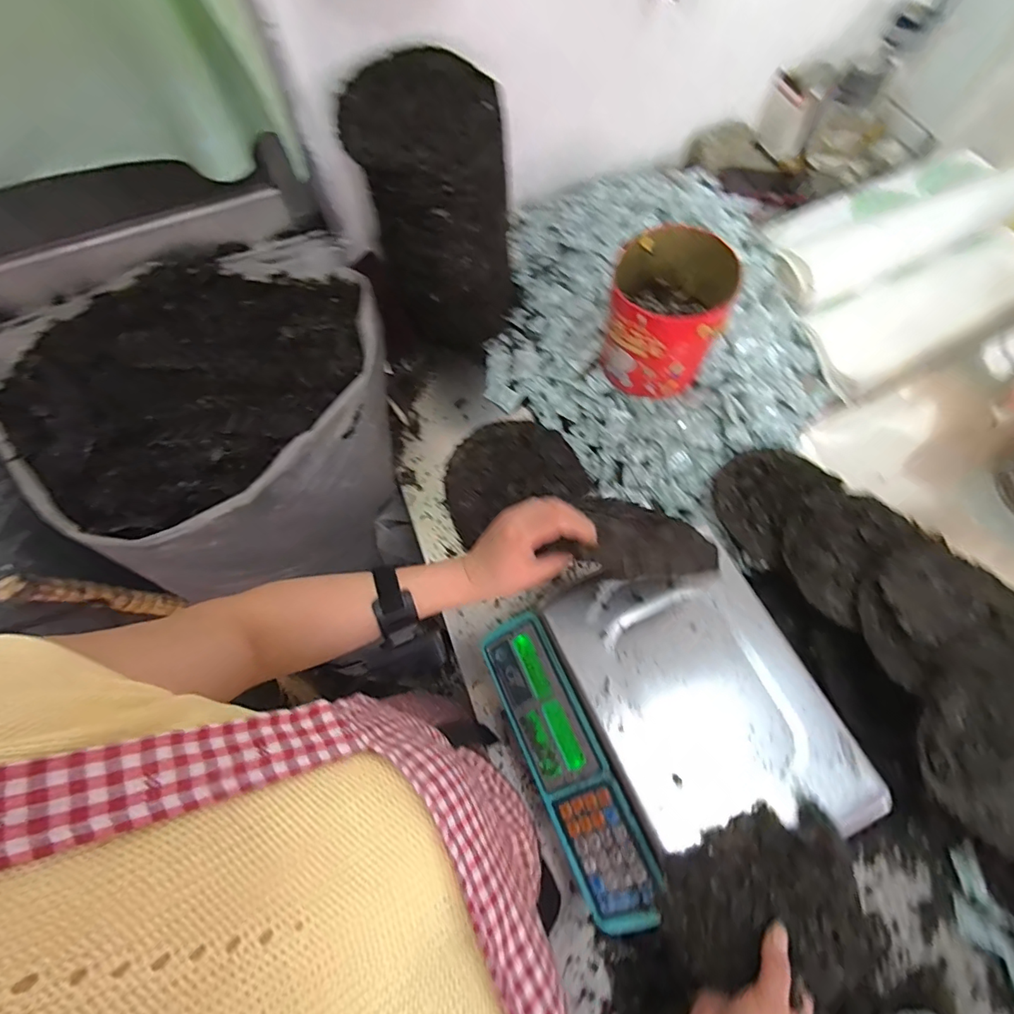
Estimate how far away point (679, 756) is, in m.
0.517
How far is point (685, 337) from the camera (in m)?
0.656
